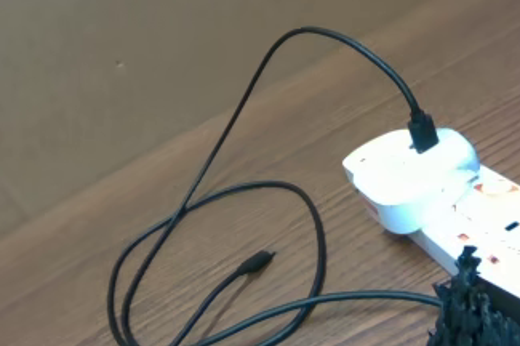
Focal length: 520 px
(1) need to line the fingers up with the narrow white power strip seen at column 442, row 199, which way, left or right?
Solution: right
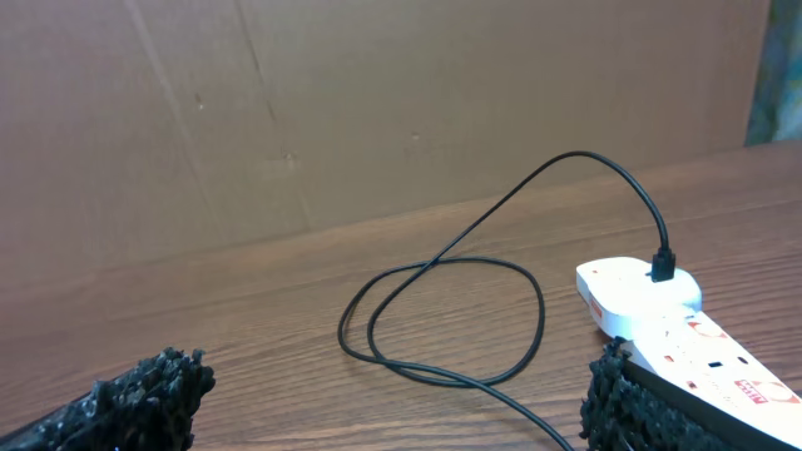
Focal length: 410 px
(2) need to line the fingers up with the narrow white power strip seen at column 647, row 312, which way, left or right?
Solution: right
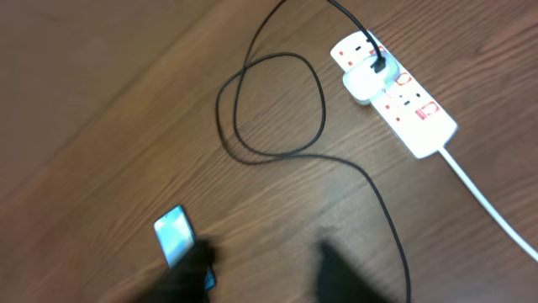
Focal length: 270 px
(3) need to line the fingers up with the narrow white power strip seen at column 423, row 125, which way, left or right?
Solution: right
